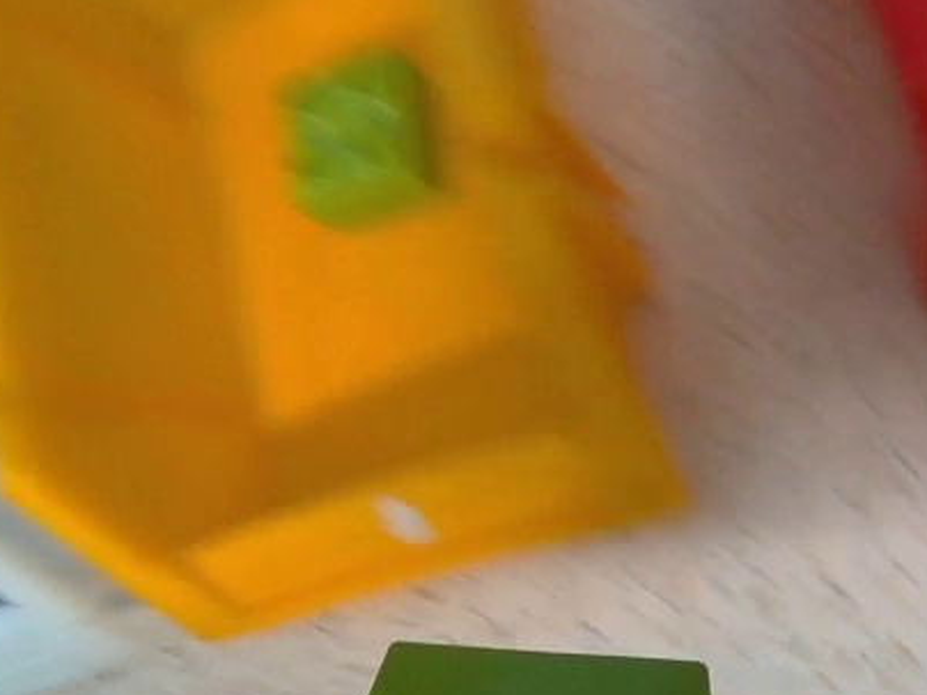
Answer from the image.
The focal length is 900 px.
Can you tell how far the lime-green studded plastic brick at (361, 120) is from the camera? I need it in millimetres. 208
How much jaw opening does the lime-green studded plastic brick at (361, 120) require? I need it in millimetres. 33
